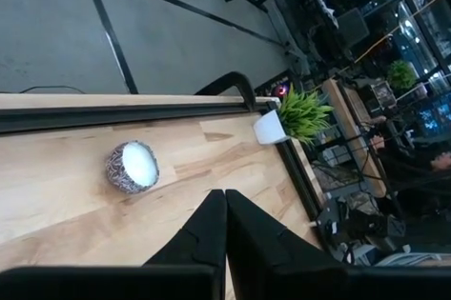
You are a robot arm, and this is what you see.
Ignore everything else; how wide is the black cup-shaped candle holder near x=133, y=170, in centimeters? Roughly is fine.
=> I'd say 7 cm.
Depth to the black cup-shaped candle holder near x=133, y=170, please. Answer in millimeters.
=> Its depth is about 357 mm.
